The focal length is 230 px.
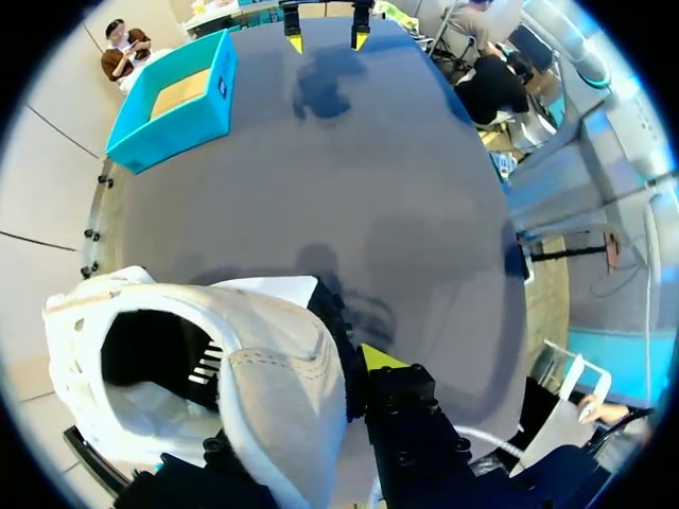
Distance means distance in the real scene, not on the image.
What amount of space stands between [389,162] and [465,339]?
1.332ft

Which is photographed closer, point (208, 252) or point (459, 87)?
point (208, 252)

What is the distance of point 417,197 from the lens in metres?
0.423

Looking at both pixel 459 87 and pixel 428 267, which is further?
pixel 459 87

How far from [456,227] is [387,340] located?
0.891ft

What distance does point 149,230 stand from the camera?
1.228 feet

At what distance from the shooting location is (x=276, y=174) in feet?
1.337

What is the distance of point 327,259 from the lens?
1.303 feet

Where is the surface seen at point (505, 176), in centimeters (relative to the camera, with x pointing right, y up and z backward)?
(90.0, 44.7, -89.6)

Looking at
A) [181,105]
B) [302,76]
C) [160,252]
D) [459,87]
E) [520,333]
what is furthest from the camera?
[459,87]

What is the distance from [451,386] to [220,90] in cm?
82.1

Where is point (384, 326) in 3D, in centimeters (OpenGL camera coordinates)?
(8.5, -12.1, -39.2)

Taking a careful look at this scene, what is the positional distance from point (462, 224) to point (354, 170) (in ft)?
0.832

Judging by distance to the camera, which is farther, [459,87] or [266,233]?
[459,87]

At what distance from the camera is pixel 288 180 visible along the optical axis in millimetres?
408

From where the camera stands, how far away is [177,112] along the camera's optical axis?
0.908 feet

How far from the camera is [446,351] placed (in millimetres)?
395

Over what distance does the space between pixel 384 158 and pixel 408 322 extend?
333mm

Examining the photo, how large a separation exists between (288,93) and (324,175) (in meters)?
0.264

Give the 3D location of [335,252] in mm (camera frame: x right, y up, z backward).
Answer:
(-4, 12, -399)

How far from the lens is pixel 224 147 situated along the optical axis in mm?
406

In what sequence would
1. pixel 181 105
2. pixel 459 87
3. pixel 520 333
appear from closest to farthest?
pixel 181 105
pixel 520 333
pixel 459 87

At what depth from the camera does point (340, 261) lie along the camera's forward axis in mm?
398
